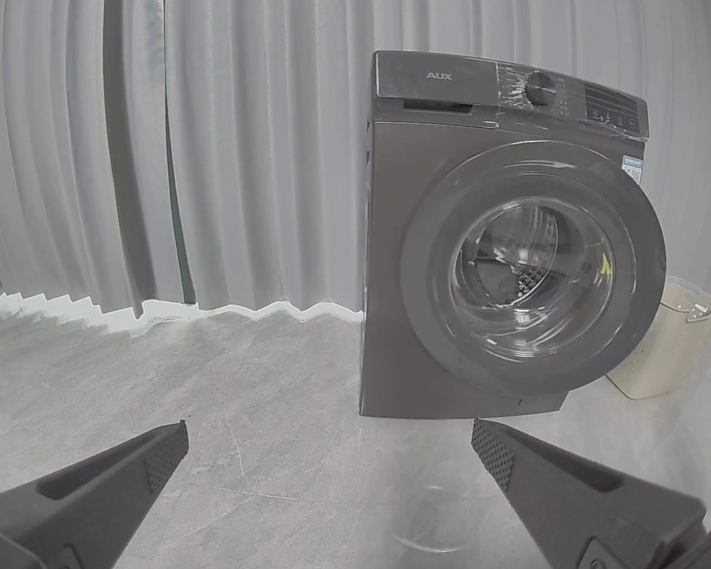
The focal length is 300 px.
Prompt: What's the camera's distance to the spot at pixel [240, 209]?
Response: roughly 105.9 cm

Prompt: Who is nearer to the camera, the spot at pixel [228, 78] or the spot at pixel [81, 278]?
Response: the spot at pixel [228, 78]

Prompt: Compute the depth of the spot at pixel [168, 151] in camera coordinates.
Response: roughly 94.9 cm

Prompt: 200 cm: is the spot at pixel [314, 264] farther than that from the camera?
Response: no

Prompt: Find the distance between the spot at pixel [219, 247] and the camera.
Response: roughly 115.4 cm

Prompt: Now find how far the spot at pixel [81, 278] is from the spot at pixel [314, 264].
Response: roughly 109.2 cm

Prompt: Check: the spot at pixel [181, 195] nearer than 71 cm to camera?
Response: no

